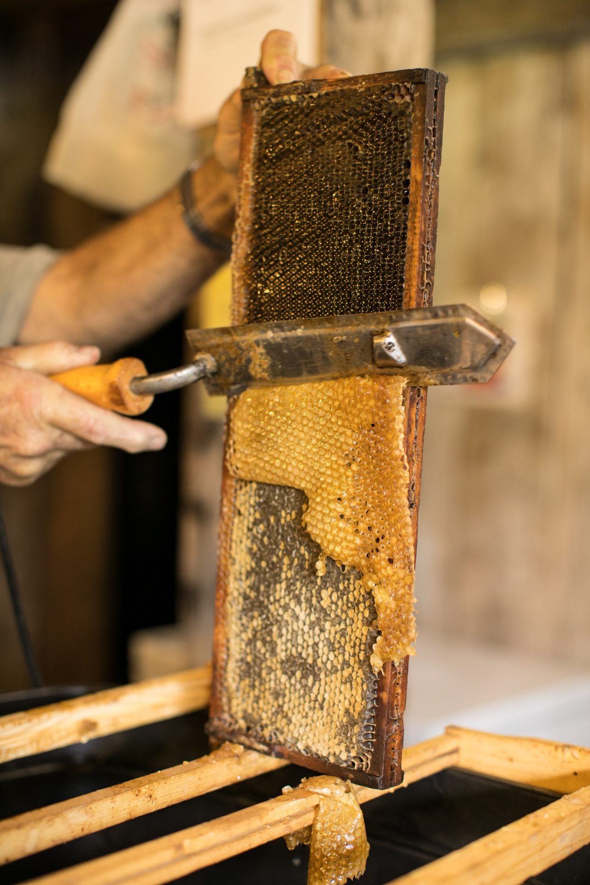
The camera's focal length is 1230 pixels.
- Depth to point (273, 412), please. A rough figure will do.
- 0.84 m
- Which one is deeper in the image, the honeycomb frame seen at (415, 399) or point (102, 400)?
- point (102, 400)
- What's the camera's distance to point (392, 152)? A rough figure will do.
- 0.80 m
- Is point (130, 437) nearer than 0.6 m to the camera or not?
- no
